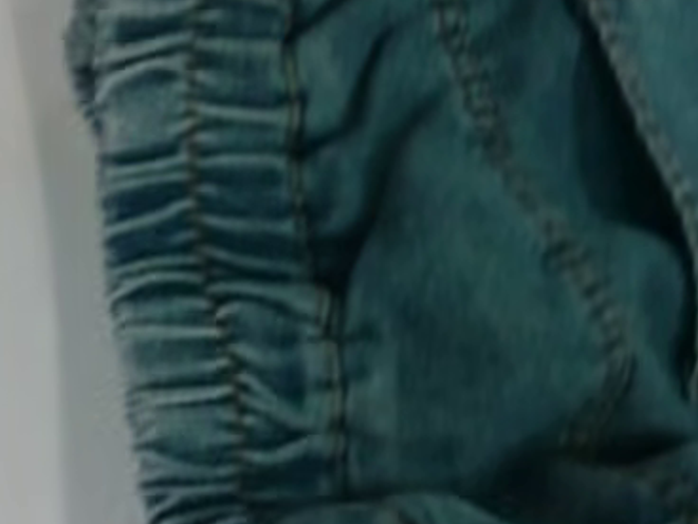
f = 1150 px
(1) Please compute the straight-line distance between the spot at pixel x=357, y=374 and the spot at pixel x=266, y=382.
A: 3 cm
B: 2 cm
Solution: B: 2 cm
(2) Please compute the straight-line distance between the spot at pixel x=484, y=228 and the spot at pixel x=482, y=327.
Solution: 2 cm.
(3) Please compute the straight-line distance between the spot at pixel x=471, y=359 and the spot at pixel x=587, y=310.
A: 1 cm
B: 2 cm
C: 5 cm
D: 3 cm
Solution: D: 3 cm
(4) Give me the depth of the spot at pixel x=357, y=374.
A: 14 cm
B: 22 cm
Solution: B: 22 cm
